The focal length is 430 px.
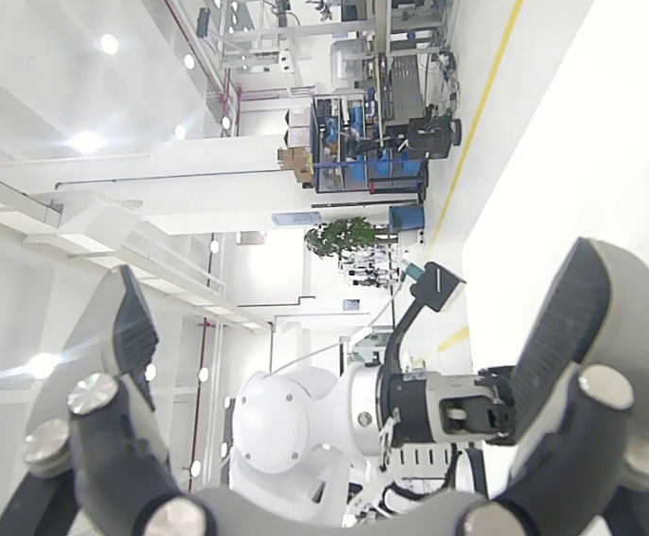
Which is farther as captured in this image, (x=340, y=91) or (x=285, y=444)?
(x=340, y=91)

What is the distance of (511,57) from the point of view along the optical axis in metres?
2.409

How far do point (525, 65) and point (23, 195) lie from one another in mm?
4391

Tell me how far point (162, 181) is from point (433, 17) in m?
3.764

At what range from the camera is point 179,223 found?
566.5 cm

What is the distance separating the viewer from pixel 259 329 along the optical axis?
7440 mm

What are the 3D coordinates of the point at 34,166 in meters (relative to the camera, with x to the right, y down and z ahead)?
(-2.965, -1.062, 4.377)

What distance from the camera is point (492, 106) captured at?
2.843 meters

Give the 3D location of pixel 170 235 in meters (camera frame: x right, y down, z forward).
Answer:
(-2.288, -0.524, 6.397)

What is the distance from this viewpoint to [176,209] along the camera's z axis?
5416 millimetres

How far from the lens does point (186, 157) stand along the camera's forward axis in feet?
17.842

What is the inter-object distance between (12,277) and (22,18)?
2.563 meters

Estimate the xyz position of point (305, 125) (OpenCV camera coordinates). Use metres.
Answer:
(-0.228, -1.825, 5.267)

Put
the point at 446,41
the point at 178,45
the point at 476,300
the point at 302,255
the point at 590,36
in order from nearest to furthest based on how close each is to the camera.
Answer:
1. the point at 590,36
2. the point at 476,300
3. the point at 446,41
4. the point at 178,45
5. the point at 302,255

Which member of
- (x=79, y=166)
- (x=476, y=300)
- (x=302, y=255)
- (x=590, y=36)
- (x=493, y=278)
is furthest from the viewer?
(x=302, y=255)

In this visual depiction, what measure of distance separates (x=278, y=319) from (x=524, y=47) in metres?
5.861

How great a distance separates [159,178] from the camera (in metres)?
5.473

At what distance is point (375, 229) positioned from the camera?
20.221 feet

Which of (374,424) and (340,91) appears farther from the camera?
(340,91)

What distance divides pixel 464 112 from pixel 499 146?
3.541 ft

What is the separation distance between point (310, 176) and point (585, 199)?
5086 millimetres

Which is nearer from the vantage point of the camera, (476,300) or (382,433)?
(382,433)

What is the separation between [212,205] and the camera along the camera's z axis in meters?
5.427
